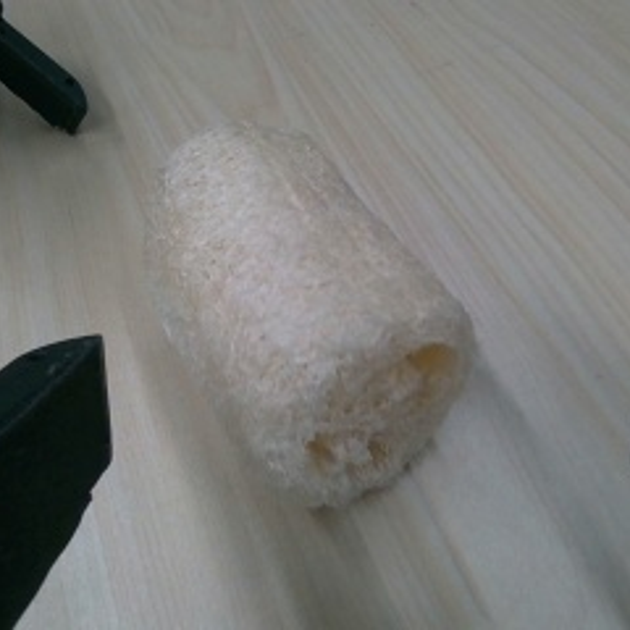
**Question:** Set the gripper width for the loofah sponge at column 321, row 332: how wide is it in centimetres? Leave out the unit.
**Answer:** 5.5

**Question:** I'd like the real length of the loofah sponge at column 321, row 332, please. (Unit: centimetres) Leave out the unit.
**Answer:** 9.6

